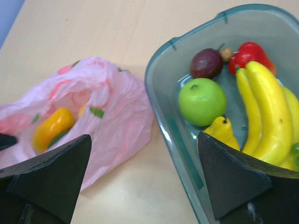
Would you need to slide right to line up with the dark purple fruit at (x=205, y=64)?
Yes
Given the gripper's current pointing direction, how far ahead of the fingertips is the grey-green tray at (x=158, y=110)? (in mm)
119 millimetres
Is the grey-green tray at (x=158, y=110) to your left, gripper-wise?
No
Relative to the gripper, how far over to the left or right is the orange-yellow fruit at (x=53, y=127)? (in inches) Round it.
7 inches left
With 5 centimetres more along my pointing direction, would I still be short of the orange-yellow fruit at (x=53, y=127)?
Yes
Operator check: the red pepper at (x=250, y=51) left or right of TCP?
Right
